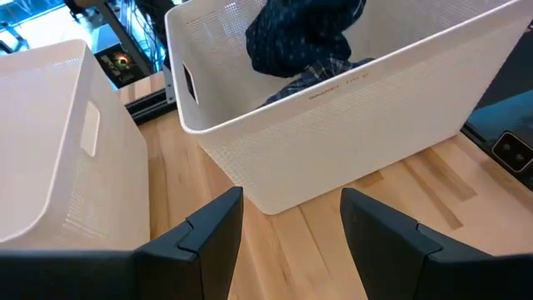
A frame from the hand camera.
Q1. Tell me whether the dotted cloth at (295, 37) sits left of the fingers.
Options: Yes | No
A1. No

Q2. How far does the dotted cloth at (295, 37) lie from the point of view of this shot?
Options: 72.8 centimeters | 147.8 centimeters | 35.8 centimeters
A2. 35.8 centimeters

Q3. Going by the picture from the wrist, should the gripper shift up or shift down to point at the dotted cloth at (295, 37)?
Options: up | down
A3. up

